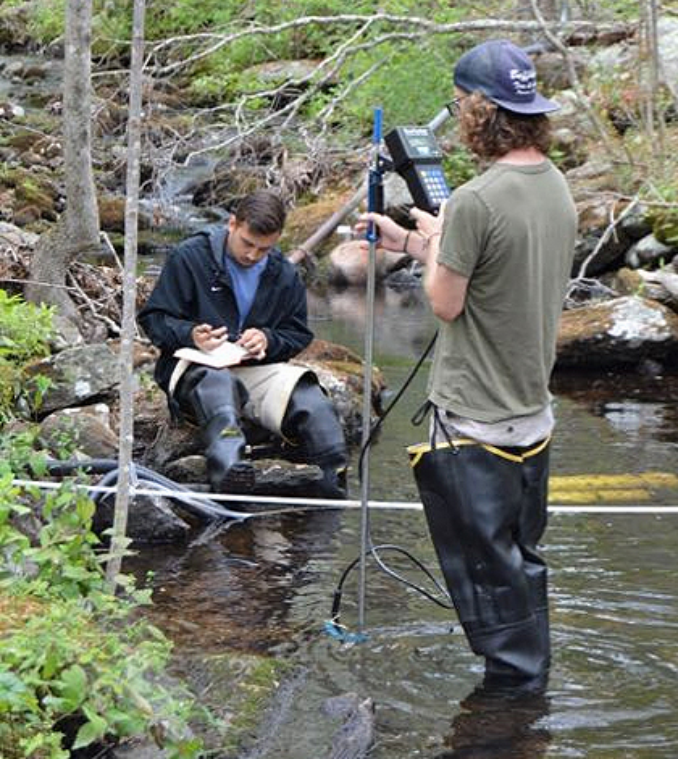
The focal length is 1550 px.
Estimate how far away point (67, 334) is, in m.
8.875
